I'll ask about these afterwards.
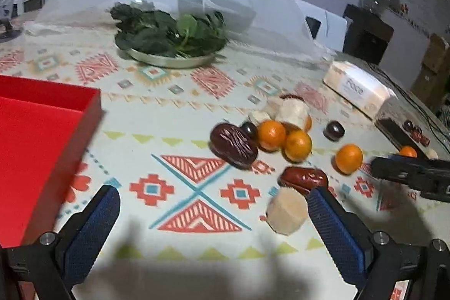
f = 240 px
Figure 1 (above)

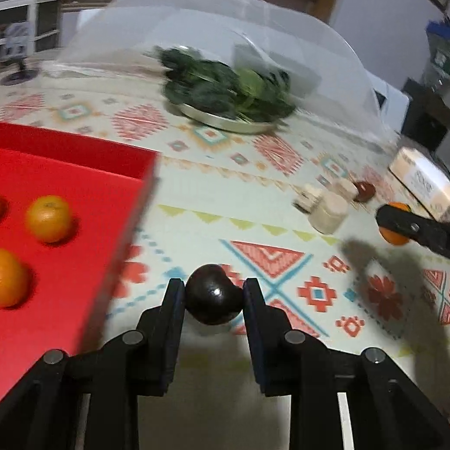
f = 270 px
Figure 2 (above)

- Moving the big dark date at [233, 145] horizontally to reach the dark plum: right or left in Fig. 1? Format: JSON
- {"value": "right"}
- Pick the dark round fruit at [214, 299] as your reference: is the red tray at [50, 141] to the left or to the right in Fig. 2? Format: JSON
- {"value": "left"}
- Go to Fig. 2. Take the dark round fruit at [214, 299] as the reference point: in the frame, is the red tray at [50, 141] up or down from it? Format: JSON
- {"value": "up"}
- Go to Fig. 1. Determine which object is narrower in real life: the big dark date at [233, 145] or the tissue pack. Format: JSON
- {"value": "big dark date"}
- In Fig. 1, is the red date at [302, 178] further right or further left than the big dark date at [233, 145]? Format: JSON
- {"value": "right"}
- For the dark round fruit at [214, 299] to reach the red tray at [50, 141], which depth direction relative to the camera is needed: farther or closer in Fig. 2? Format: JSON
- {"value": "farther"}
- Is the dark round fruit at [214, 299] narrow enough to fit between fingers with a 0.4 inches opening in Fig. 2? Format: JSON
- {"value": false}
